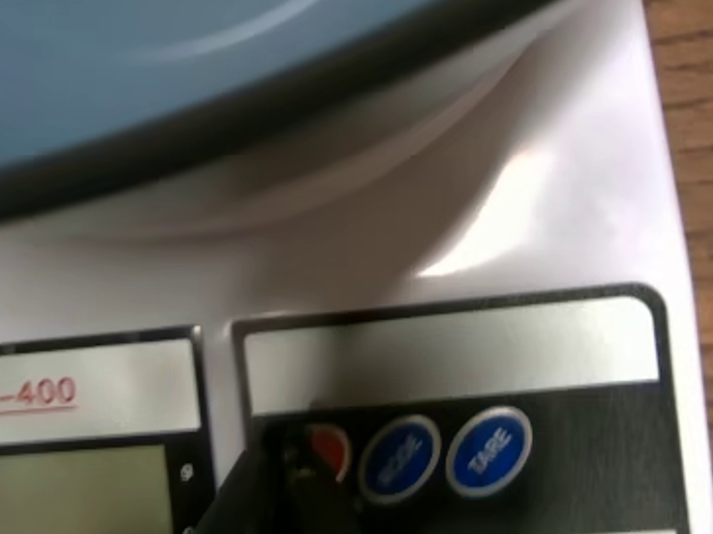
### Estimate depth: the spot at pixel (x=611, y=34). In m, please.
0.110 meters, roughly.

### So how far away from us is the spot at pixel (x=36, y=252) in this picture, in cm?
Approximately 10.5 centimeters.

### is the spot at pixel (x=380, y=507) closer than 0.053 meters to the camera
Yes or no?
No

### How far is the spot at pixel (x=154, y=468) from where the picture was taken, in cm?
Looks like 10.4 centimeters.

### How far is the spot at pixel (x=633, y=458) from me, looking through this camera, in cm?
Roughly 10.5 centimeters from the viewpoint.

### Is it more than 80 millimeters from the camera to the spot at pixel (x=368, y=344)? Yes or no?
Yes

